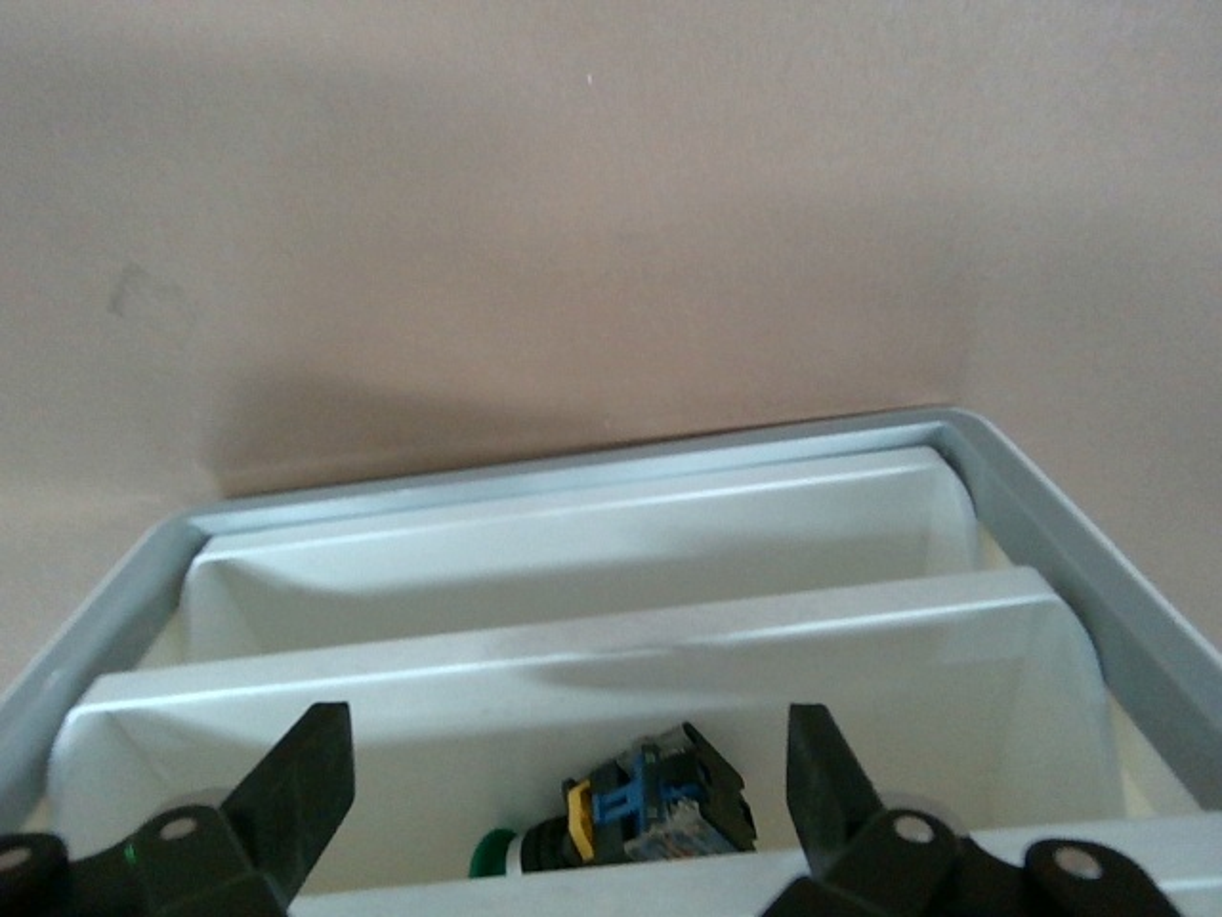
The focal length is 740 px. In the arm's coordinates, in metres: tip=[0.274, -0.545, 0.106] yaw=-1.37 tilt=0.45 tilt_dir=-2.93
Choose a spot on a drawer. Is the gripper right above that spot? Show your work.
Drawer: pixel (575, 650)
Going straight down, the gripper lands at: (574, 671)
Offset right in the image ~ 0.000 m
Offset up in the image ~ 0.006 m
Image right, in the arm's axes = (cos(yaw), sin(yaw)) = (cos(-1.37), sin(-1.37)) = (0.199, -0.980)
Image up, in the arm's axes = (-sin(yaw), cos(yaw)) = (0.980, 0.199)
Move = offset right * image right + offset up * image up = 0.000 * (0.199, -0.980) + 0.006 * (0.980, 0.199) = (0.006, 0.001) m
Goal = tip + move = (0.274, -0.545) + (0.006, 0.001) = (0.280, -0.544) m
Distance to move = sqrt(0.006**2 + 0.001**2) = 0.006 m
Lined up (within 0.02 m)? 0.006 < 0.02, so yes
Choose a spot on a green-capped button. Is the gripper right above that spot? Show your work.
Green-capped button: pixel (638, 818)
Going straight down, the gripper lands at: (574, 671)
Offset right in the image ~ 0.015 m
Offset up in the image ~ -0.041 m
Image right, in the arm's axes = (cos(yaw), sin(yaw)) = (cos(-1.37), sin(-1.37)) = (0.199, -0.980)
Image up, in the arm's axes = (-sin(yaw), cos(yaw)) = (0.980, 0.199)
Move = offset right * image right + offset up * image up = 0.015 * (0.199, -0.980) + (-0.041) * (0.980, 0.199) = (-0.037, -0.023) m
Goal = tip + move = (0.274, -0.545) + (-0.037, -0.023) = (0.237, -0.568) m
Distance to move = sqrt((-0.037)**2 + (-0.023)**2) = 0.044 m
Lined up (within 0.02 m)? 0.044 >= 0.02, so no
